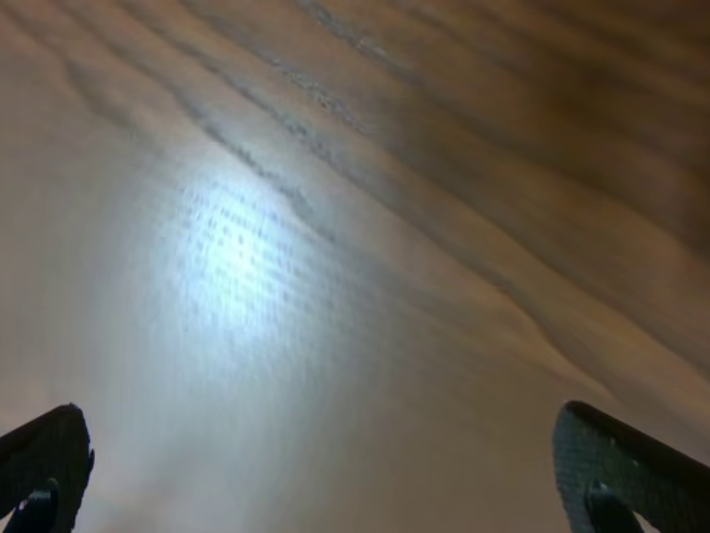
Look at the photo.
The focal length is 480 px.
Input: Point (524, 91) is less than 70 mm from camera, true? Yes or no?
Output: no
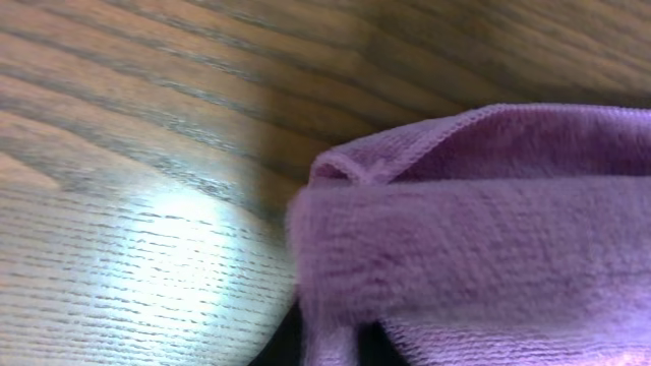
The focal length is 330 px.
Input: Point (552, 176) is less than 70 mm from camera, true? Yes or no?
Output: no
